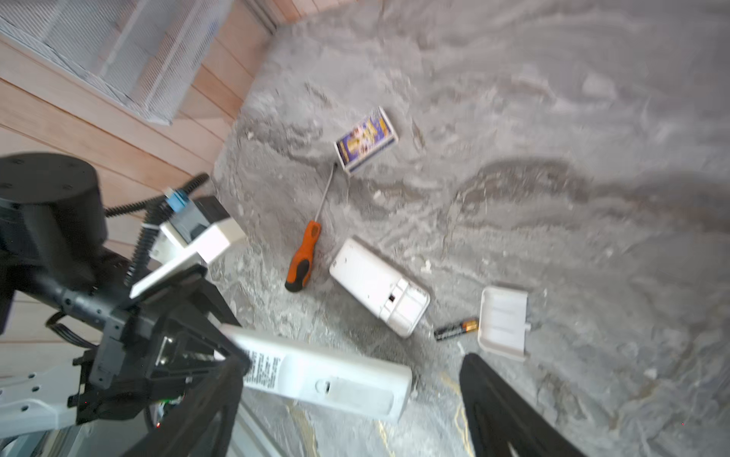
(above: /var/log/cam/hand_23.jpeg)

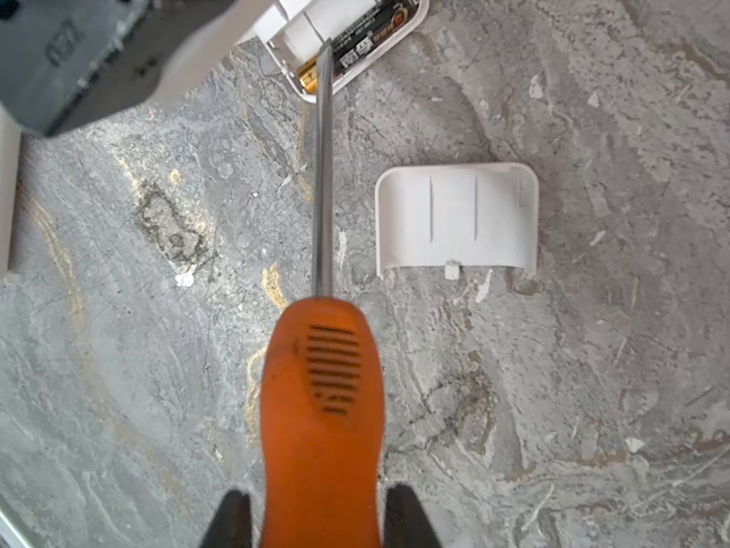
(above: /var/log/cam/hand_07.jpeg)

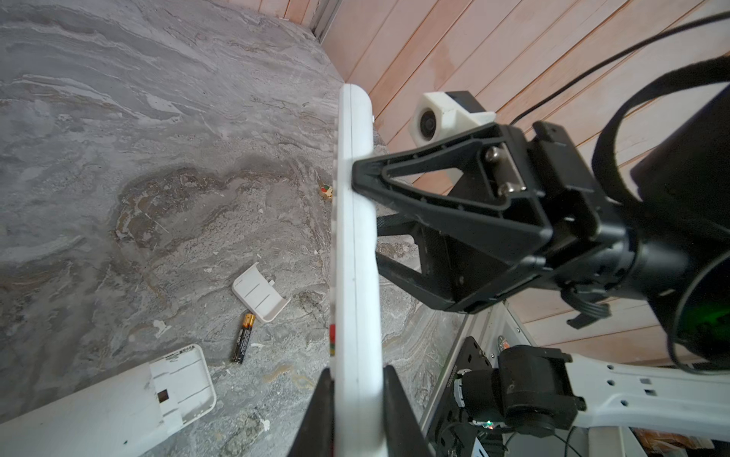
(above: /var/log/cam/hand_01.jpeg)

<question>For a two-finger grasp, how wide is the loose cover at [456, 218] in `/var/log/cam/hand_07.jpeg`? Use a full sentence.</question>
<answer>A gripper closing on the loose cover at [456, 218] in `/var/log/cam/hand_07.jpeg` needs an opening of about 3.6 cm.</answer>
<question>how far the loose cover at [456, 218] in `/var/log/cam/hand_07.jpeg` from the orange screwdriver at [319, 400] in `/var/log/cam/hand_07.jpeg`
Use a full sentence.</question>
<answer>Taking depth into account, the loose cover at [456, 218] in `/var/log/cam/hand_07.jpeg` and the orange screwdriver at [319, 400] in `/var/log/cam/hand_07.jpeg` are 11.8 cm apart.</answer>
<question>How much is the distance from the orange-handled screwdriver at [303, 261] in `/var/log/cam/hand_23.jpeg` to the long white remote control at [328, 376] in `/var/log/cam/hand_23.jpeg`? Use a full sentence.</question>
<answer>The direct distance between the orange-handled screwdriver at [303, 261] in `/var/log/cam/hand_23.jpeg` and the long white remote control at [328, 376] in `/var/log/cam/hand_23.jpeg` works out to 16.8 cm.</answer>
